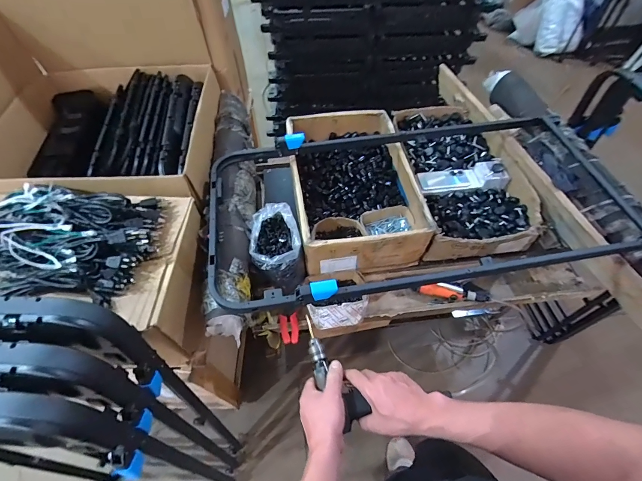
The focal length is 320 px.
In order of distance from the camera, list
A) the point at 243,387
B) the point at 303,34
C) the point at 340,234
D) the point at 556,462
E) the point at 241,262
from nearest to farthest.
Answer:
the point at 556,462 → the point at 241,262 → the point at 340,234 → the point at 243,387 → the point at 303,34

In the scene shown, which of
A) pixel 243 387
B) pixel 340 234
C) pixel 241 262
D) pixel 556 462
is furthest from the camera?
pixel 243 387

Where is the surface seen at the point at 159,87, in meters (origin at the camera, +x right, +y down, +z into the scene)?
(-0.501, -0.476, 1.008)

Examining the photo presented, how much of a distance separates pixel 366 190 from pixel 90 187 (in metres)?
0.772

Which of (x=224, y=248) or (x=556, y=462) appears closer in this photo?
(x=556, y=462)

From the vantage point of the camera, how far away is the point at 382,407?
0.529m

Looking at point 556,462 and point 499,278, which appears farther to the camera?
point 499,278

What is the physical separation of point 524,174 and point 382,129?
1.584 ft

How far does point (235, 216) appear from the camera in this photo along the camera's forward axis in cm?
84.9

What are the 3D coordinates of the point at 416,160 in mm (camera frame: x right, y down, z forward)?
(337, -283, 1147)

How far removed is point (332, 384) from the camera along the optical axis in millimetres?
570

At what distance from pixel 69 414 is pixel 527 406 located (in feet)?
2.143

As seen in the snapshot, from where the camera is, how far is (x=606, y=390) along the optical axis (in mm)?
1497

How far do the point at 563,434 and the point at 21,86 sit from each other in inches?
63.33

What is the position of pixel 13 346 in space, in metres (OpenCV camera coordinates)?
(-0.443, 0.153, 0.468)

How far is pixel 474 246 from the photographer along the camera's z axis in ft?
2.937

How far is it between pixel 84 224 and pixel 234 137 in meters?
0.514

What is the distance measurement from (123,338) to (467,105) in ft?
4.276

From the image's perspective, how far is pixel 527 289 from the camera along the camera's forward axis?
3.226 ft

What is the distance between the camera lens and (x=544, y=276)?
1.017 m

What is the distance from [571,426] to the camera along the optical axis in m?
0.385

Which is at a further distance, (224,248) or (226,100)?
(226,100)

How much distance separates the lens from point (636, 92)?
901 millimetres
